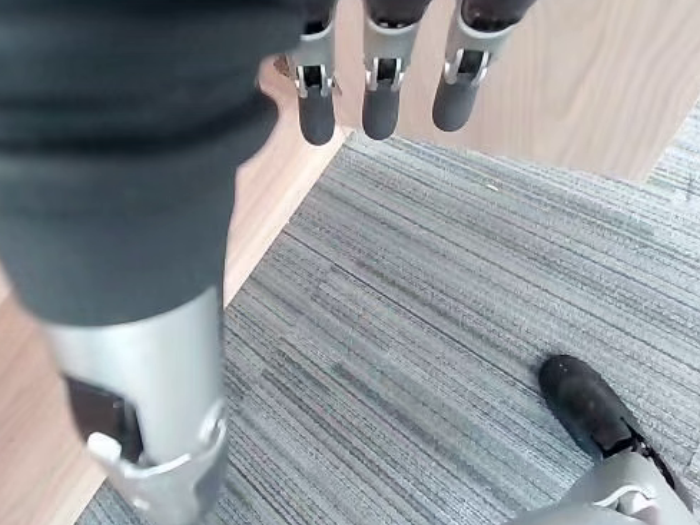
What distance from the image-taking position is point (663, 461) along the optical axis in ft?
1.701

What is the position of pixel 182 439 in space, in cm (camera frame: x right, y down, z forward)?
(-3.1, 3.3, 8.0)

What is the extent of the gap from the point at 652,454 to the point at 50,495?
702 millimetres

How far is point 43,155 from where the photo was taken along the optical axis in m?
0.049

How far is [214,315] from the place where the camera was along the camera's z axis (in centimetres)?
7.7

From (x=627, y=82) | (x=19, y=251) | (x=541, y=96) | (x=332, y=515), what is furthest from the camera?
(x=332, y=515)

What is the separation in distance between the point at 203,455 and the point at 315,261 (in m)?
0.621

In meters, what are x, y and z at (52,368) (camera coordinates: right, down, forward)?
(-0.421, 0.151, 0.594)

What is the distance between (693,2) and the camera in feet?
1.160

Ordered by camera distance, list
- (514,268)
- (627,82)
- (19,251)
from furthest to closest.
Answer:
(514,268) > (627,82) > (19,251)

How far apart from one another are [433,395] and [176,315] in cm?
56.9

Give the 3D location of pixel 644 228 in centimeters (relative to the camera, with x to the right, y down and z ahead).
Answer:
(36.6, -4.4, 62.9)

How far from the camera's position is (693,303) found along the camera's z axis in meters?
0.585

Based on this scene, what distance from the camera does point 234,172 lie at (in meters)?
0.064

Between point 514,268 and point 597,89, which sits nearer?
point 597,89

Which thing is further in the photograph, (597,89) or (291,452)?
(291,452)

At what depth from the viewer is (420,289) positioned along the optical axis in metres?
0.653

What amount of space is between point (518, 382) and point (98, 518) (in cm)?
60.3

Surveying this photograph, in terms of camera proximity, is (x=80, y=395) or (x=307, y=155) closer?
(x=80, y=395)

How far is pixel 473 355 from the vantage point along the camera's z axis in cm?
60.9

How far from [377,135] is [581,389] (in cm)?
47.1

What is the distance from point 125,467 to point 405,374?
0.559 metres

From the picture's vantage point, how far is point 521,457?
55.7cm
